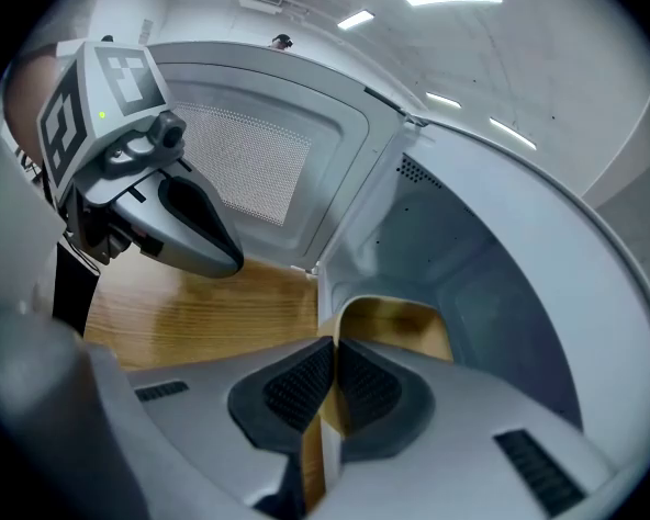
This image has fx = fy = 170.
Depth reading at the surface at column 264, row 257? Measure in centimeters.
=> 24.7 centimeters.
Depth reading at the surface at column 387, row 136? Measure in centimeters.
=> 11.3 centimeters.
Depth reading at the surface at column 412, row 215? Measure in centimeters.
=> 19.2 centimeters.
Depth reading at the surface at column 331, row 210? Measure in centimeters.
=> 17.9 centimeters.
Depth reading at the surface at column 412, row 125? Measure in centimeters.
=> 10.3 centimeters.
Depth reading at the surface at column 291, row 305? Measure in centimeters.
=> 23.3 centimeters.
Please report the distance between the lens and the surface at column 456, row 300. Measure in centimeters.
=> 27.0 centimeters.
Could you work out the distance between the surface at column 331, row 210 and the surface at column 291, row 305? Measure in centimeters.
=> 14.4 centimeters.
